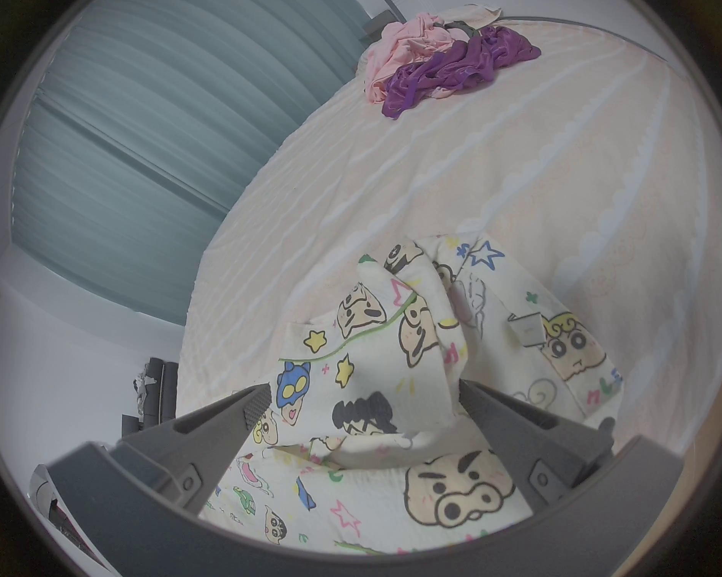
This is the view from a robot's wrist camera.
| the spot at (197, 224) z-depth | 48.7 inches |
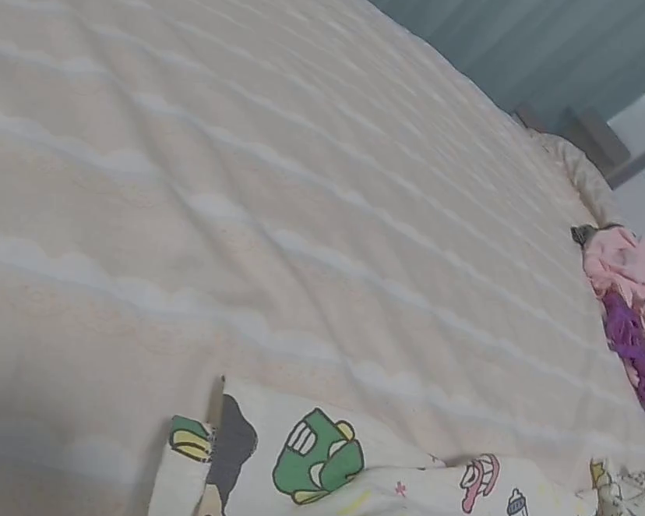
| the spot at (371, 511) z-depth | 5.7 inches |
